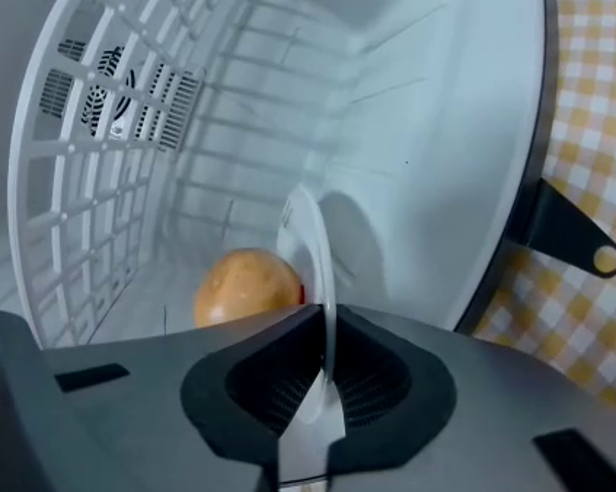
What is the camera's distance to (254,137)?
214 millimetres

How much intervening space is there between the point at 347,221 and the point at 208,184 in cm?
16.2

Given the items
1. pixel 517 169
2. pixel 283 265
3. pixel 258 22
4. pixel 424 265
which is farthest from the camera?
pixel 258 22

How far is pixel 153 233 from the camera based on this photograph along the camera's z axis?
0.23 m

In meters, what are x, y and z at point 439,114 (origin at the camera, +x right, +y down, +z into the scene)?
(0.068, -0.066, 0.089)

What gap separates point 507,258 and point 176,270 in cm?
30.5

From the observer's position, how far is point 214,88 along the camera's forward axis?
0.18m

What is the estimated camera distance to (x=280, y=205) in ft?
0.82

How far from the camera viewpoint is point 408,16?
11.0 cm

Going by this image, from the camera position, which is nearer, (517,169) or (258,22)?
(517,169)

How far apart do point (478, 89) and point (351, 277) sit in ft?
0.41

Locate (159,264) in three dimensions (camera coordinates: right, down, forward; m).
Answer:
(-0.177, 0.027, 0.243)

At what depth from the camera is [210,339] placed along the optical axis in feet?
0.25

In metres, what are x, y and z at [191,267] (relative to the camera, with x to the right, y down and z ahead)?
(-0.141, 0.029, 0.256)

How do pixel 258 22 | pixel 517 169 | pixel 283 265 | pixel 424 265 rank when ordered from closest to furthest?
1. pixel 517 169
2. pixel 424 265
3. pixel 283 265
4. pixel 258 22

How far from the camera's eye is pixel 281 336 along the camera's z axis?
8.4 cm

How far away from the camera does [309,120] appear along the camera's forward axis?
0.22m

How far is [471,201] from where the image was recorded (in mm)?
74

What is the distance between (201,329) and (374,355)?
0.07 metres

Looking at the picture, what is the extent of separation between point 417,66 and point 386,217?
0.345 feet

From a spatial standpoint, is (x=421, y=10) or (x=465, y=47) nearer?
(x=465, y=47)

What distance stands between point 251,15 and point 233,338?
0.944 ft
